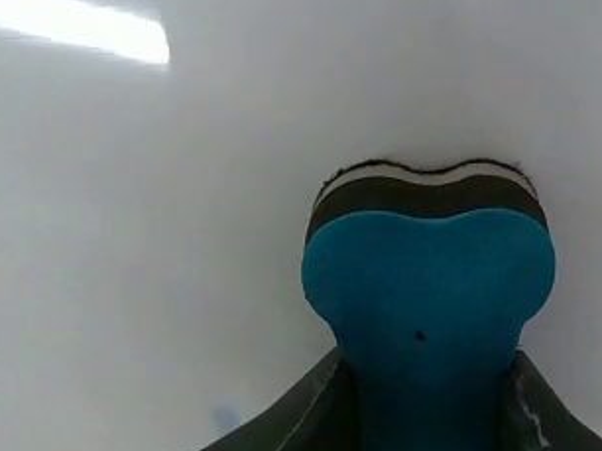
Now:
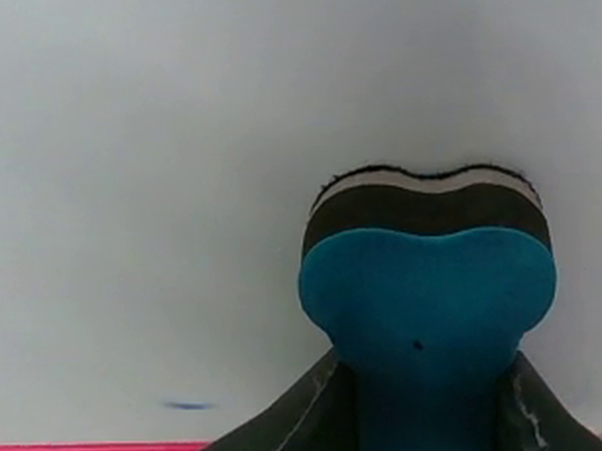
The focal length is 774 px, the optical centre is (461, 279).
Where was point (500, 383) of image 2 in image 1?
on the gripper
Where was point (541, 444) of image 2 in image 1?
on the gripper
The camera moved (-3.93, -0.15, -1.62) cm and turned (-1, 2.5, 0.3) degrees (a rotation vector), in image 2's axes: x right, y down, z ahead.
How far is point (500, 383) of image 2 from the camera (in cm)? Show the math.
Match in image 1: it moves with the camera, so can't triangulate
Estimated depth ≈ 12.8 cm
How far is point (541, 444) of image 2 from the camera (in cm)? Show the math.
Match in image 1: it moves with the camera, so can't triangulate
Estimated depth ≈ 9.6 cm
